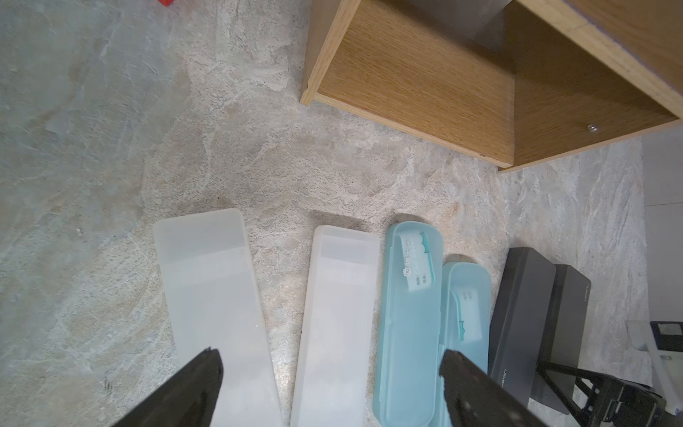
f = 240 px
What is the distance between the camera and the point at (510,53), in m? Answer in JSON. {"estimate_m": 0.352}
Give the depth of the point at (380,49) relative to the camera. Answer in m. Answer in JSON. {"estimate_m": 0.266}
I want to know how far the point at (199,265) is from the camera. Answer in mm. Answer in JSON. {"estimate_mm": 193}
